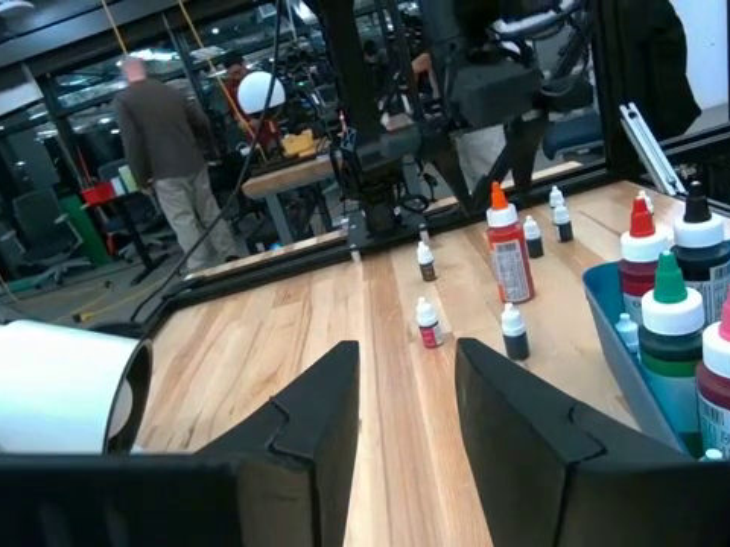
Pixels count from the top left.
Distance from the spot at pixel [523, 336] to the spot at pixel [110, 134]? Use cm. I'd say 447.6 cm.
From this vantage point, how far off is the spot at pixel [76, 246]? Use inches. Depth: 157.2 in.
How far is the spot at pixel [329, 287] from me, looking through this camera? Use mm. It's roughly 685 mm from the lens.
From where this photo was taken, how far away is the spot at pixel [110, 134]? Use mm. Roughly 4080 mm.
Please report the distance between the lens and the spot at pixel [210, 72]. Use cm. About 373.1 cm.
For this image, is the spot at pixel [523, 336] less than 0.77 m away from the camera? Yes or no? yes
